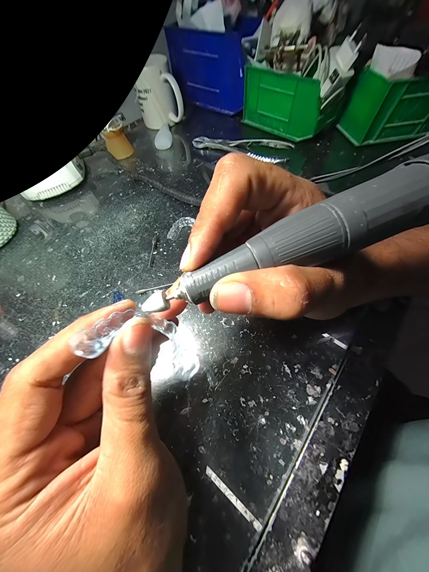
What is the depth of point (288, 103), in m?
0.326
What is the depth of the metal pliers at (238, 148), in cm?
36.3
